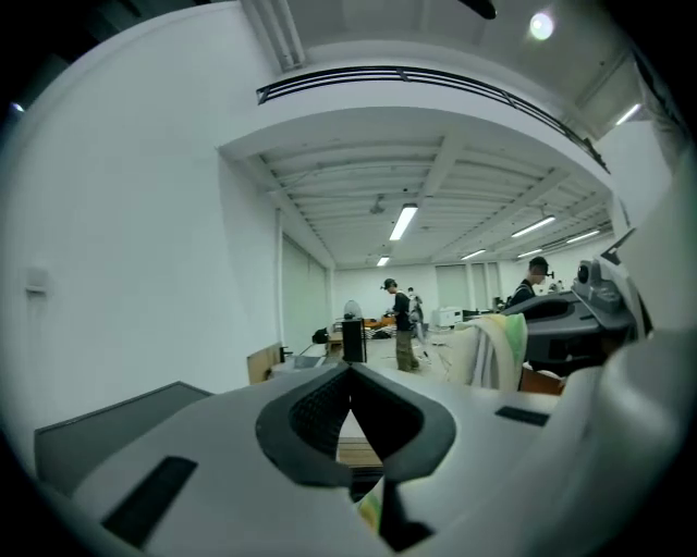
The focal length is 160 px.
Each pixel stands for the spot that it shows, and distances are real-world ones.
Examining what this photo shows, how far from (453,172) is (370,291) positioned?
161.19 inches

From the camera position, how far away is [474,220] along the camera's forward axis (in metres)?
2.920

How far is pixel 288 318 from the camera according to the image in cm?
255.7

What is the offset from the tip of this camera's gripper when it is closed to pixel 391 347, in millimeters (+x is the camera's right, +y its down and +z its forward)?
(1303, 1861, 4369)

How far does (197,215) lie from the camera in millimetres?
819

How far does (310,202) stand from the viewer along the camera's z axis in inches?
91.24

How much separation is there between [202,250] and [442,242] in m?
5.240

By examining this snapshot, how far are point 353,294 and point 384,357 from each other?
2.283 meters

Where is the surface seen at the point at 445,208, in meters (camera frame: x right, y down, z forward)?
(1.788, -1.316, 2.544)

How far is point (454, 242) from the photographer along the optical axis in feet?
14.172

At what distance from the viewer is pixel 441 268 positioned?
5177 millimetres

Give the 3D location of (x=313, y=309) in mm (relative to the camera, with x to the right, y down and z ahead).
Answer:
(-825, 703, 4044)

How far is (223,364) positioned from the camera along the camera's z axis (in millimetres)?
957

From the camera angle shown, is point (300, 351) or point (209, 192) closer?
point (209, 192)

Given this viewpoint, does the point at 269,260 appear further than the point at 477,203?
No

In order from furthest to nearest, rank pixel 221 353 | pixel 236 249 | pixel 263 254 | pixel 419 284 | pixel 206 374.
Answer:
pixel 419 284 > pixel 263 254 > pixel 236 249 > pixel 221 353 > pixel 206 374

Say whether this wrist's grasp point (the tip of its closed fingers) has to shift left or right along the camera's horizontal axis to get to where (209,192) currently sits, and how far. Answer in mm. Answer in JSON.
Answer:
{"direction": "left", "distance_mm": 989}

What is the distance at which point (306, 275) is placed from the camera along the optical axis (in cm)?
367.0

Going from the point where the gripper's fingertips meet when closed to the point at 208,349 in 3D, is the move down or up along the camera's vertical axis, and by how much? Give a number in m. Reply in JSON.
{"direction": "down", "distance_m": 0.398}

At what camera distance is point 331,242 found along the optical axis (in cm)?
405.9

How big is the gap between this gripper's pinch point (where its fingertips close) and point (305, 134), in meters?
1.451

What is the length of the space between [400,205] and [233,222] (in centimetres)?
236.4

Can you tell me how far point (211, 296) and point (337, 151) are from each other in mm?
1703

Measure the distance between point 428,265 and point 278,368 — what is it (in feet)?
17.499

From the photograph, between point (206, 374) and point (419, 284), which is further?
point (419, 284)

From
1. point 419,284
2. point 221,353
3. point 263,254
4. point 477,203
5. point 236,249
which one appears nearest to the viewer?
point 221,353

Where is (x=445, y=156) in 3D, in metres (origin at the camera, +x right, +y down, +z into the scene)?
(1.009, -1.273, 1.273)
